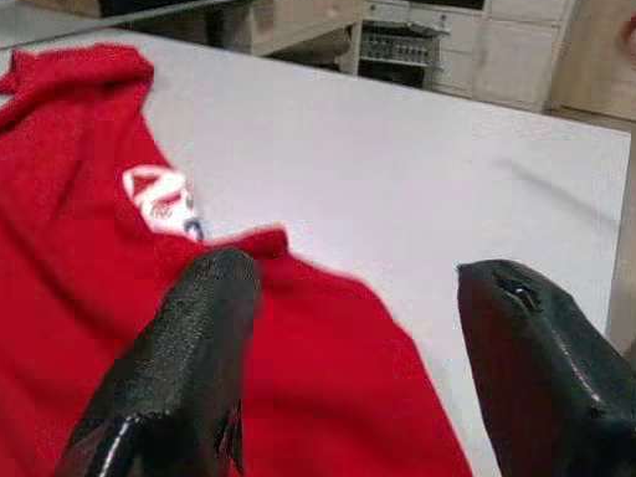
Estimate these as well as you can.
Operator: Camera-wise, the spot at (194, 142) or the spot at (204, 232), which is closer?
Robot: The spot at (204, 232)
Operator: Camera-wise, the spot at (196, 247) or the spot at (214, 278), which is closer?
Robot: The spot at (214, 278)
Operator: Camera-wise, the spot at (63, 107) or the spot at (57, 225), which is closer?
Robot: The spot at (57, 225)
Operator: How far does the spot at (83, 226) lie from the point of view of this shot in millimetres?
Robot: 287 mm
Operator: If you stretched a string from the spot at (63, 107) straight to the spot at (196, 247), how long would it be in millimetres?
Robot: 245 mm
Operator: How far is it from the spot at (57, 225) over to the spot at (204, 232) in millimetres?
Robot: 82 mm
